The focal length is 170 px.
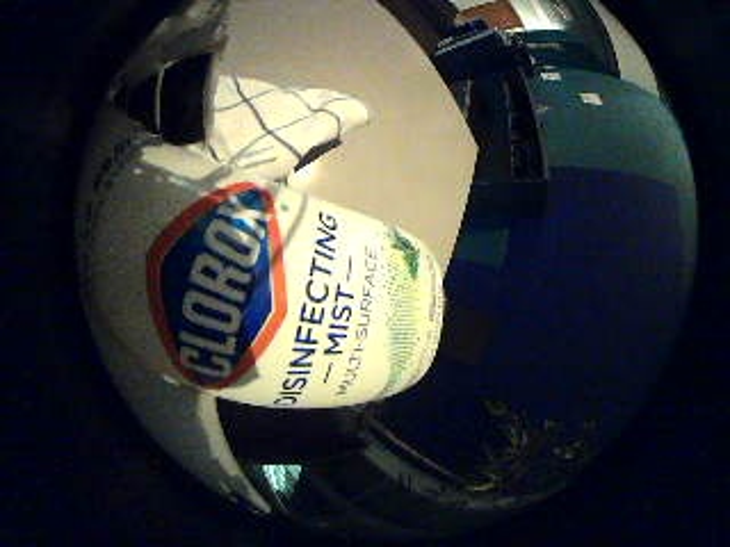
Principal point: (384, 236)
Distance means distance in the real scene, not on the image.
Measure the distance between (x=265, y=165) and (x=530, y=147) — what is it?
1424 mm

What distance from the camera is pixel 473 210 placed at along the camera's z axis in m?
1.340

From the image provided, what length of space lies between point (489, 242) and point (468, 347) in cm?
89.1

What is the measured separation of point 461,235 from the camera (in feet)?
5.093

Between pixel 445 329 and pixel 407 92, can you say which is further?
pixel 445 329

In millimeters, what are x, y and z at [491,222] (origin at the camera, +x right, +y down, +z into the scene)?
(923, -82, 1377)

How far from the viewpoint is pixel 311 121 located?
0.134 metres

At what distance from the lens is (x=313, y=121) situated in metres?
0.134

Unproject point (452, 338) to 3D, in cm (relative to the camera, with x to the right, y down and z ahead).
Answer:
(55.1, 90.4, 124.5)

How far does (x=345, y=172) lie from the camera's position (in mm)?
241

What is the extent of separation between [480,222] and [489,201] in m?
0.389

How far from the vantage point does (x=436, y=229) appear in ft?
1.366

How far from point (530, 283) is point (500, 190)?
724mm

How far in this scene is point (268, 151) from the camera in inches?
4.51

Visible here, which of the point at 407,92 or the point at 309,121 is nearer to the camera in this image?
the point at 309,121

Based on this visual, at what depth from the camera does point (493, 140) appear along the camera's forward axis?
4.504 ft

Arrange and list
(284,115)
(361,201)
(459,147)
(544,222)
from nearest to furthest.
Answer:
(284,115), (361,201), (459,147), (544,222)

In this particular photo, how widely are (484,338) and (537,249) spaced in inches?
31.13

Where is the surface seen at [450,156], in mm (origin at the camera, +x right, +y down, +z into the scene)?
(180, -216, 450)

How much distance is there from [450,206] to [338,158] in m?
0.335

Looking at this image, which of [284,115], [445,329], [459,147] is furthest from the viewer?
[445,329]

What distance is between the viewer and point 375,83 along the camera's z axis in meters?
0.259

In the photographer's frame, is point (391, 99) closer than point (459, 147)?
Yes
